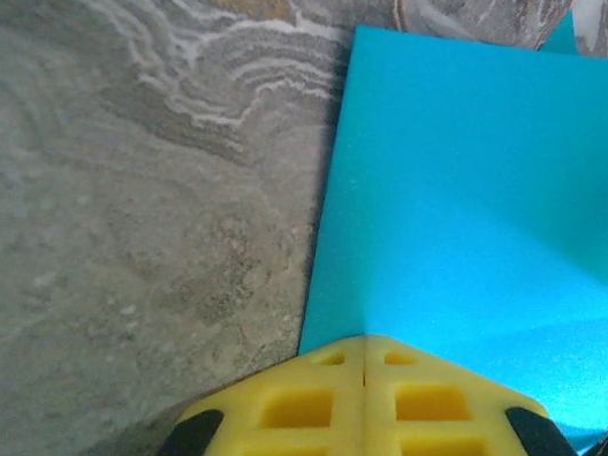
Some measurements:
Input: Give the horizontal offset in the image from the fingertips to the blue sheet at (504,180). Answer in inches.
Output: right by 1.1
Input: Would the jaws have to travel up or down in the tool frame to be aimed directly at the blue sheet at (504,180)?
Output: up
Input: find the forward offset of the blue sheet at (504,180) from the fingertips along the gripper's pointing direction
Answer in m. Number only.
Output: 0.009
